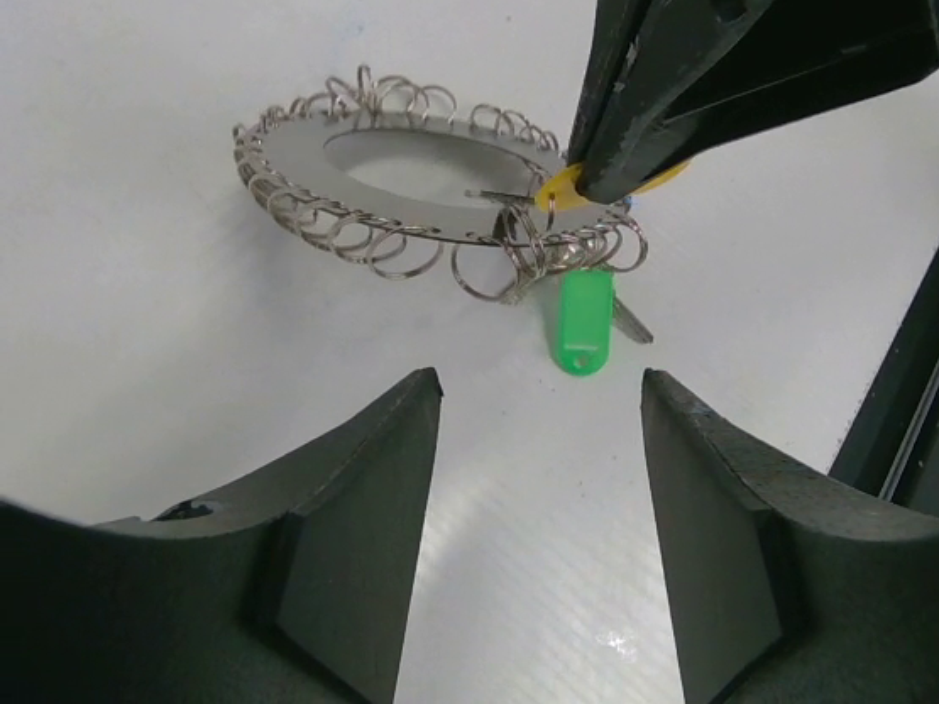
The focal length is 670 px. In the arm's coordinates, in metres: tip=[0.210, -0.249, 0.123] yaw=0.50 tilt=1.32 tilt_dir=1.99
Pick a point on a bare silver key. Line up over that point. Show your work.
Bare silver key: pixel (626, 322)
Going straight down, the gripper lands at: (454, 476)
Gap right in the picture ≈ 0.073 m
Gap up in the picture ≈ 0.071 m
Picture right, in the arm's axes = (cos(yaw), sin(yaw)) = (cos(0.50), sin(0.50)) = (0.878, 0.479)
Picture up, in the arm's axes = (-sin(yaw), cos(yaw)) = (-0.479, 0.878)
Move = gap right × picture right + gap up × picture up = 0.073 × (0.878, 0.479) + 0.071 × (-0.479, 0.878) = (0.030, 0.097) m
Target = tip + move = (0.210, -0.249) + (0.030, 0.097) = (0.240, -0.152) m
Length of the move = √(0.030² + 0.097²) = 0.102 m
Lined up before moving (within 0.02 m)? 0.102 ≥ 0.02, so no
